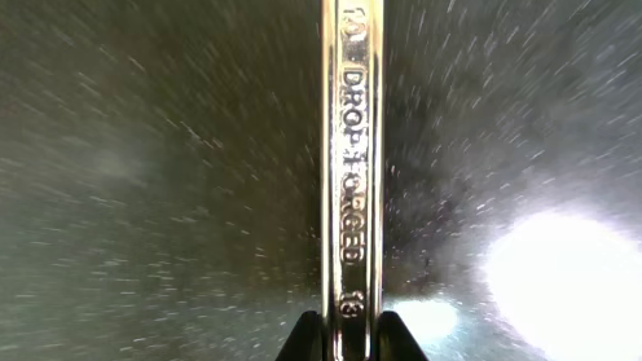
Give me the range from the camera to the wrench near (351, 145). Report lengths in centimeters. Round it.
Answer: 8
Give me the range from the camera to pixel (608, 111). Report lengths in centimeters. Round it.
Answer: 12
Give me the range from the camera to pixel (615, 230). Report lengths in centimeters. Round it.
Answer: 12
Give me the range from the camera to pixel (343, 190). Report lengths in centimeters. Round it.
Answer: 8
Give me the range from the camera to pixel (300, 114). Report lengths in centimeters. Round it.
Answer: 13
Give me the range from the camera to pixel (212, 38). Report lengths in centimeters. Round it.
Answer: 13
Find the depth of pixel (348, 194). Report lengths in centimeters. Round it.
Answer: 8
